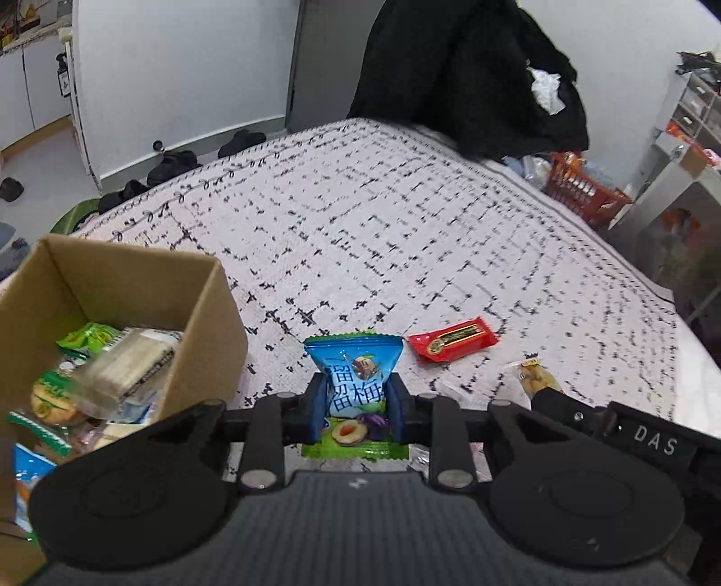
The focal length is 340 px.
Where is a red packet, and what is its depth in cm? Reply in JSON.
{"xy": [453, 345], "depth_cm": 24.4}
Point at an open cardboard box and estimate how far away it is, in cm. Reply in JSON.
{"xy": [135, 289], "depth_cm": 17.5}
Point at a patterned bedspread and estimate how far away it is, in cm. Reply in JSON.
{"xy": [383, 226], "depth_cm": 34.2}
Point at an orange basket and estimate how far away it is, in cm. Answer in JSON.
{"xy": [581, 189], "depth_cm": 44.0}
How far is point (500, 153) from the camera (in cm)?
49.6
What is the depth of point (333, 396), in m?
0.132
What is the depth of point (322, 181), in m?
0.383
